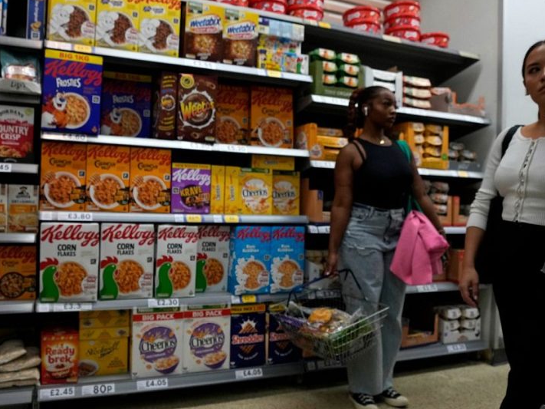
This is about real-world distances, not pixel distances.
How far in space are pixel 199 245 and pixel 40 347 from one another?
3.51 feet

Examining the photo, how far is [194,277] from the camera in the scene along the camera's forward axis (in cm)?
298

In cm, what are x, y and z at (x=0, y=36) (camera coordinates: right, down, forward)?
(-147, -91, 262)

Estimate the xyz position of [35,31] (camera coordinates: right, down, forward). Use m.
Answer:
(-1.31, -0.96, 2.69)

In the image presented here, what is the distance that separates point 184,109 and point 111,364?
1569mm

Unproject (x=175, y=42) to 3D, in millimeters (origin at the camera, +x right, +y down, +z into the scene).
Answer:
(-589, -986, 2939)

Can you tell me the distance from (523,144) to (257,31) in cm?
189

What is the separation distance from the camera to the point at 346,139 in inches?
133

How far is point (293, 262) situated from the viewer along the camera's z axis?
3.21m

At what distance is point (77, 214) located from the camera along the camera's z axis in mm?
2735

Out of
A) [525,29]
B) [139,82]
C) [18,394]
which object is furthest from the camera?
[525,29]

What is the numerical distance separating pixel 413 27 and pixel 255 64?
1391mm

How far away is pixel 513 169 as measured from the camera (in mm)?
1766

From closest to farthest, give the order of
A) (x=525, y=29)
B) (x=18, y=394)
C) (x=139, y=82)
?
(x=18, y=394)
(x=139, y=82)
(x=525, y=29)

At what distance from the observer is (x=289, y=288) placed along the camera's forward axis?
3.19 m

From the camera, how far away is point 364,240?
9.05 ft

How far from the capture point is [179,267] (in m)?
2.95

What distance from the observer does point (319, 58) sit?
3.30m

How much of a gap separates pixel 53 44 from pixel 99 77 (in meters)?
0.29

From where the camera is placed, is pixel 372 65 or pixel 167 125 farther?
pixel 372 65

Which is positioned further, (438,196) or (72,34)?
(438,196)

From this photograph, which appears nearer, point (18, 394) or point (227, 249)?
point (18, 394)

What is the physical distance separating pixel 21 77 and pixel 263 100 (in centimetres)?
144
